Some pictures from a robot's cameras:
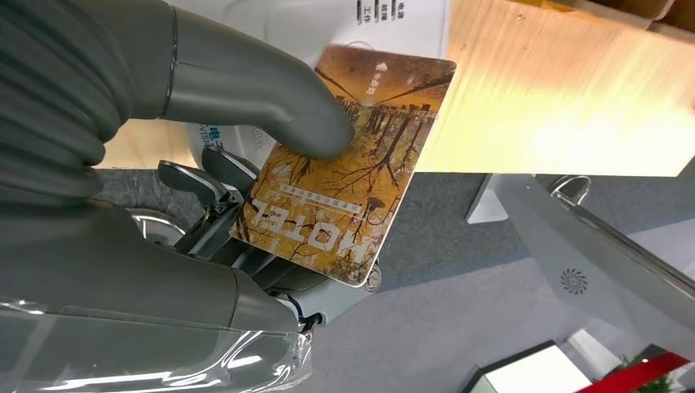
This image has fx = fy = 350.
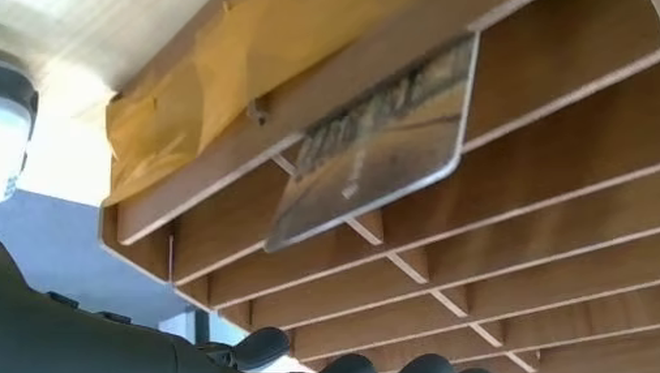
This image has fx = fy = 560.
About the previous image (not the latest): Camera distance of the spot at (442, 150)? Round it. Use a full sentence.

In camera coordinates, the spot at (442, 150) has a depth of 26 centimeters.

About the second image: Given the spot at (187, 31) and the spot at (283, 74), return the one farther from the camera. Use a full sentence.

Of the spot at (187, 31) and the spot at (283, 74), the one sitting further away is the spot at (187, 31).

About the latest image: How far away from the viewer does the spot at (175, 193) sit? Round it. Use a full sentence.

The camera sees the spot at (175, 193) at a depth of 20 centimeters.

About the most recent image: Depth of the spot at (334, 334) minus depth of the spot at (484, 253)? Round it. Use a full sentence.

The depth of the spot at (334, 334) minus the depth of the spot at (484, 253) comes out to 7 centimeters.

